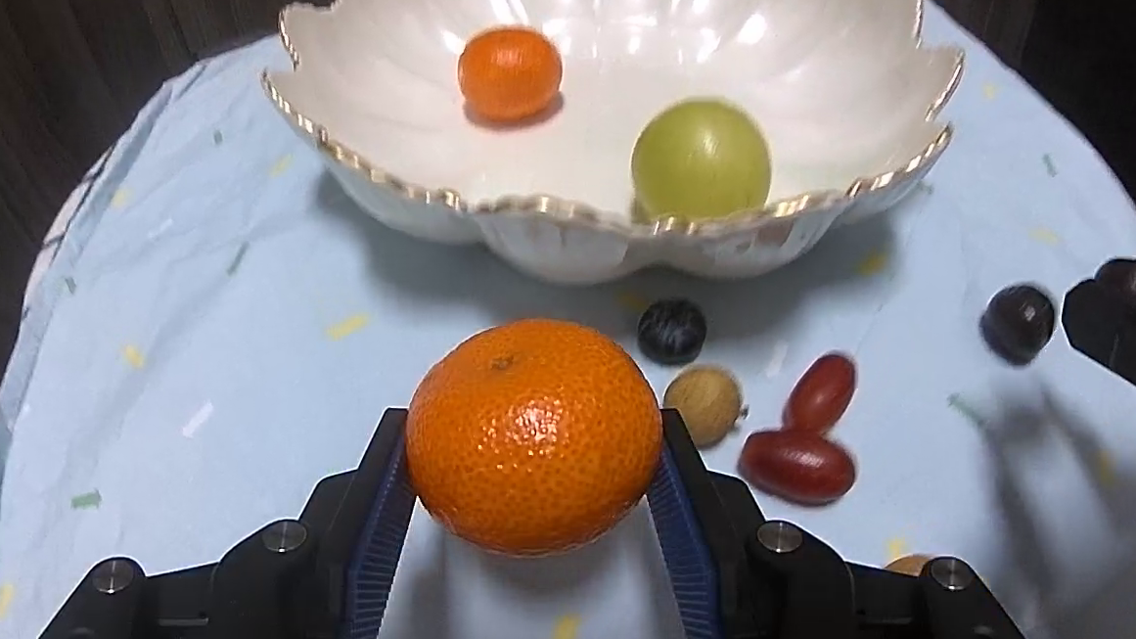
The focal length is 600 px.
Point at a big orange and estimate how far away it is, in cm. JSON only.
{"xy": [534, 433], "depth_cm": 9.3}
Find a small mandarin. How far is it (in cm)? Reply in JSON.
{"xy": [507, 71], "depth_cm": 24.5}
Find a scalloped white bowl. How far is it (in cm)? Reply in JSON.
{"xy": [659, 10], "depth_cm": 31.5}
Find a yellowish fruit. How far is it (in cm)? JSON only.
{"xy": [708, 398], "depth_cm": 15.6}
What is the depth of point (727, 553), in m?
0.07
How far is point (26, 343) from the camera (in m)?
0.20
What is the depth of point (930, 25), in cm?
30.8
